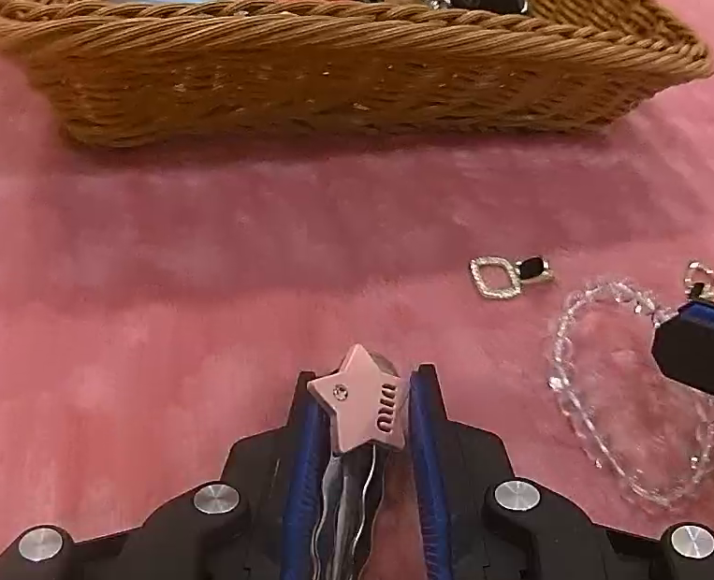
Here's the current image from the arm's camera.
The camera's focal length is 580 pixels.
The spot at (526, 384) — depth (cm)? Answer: 15.0cm from the camera.
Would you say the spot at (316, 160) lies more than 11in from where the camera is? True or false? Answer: False.
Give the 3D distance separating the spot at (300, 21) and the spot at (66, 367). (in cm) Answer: Roughly 10.3cm in a straight line.
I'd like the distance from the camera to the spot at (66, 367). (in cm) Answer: 12.5cm, roughly.
